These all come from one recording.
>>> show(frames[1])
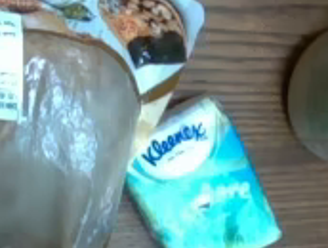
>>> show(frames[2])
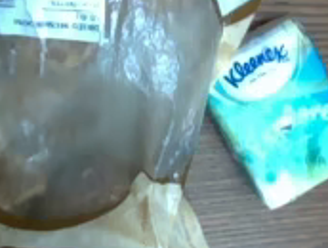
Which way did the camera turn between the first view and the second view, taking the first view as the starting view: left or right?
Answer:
left
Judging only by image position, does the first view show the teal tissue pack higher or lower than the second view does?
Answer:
lower
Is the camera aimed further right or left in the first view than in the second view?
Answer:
right
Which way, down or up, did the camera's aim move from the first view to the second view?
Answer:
down
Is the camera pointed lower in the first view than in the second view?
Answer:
no
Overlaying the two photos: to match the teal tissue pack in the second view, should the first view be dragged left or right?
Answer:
right
